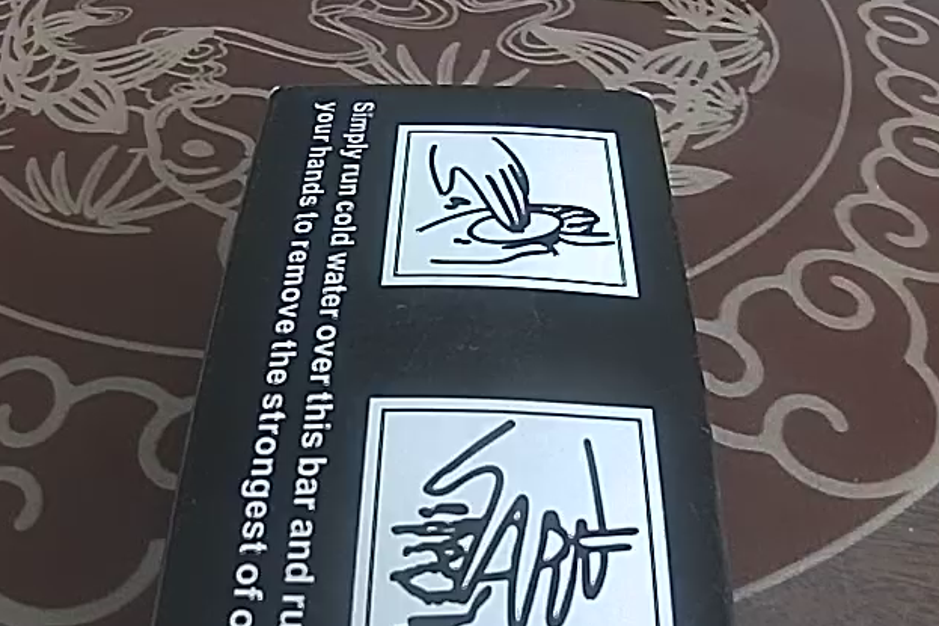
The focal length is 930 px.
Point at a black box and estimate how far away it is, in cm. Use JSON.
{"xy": [460, 447], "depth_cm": 9.4}
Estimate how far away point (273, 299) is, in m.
0.106
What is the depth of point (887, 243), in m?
0.155
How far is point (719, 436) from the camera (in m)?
0.132
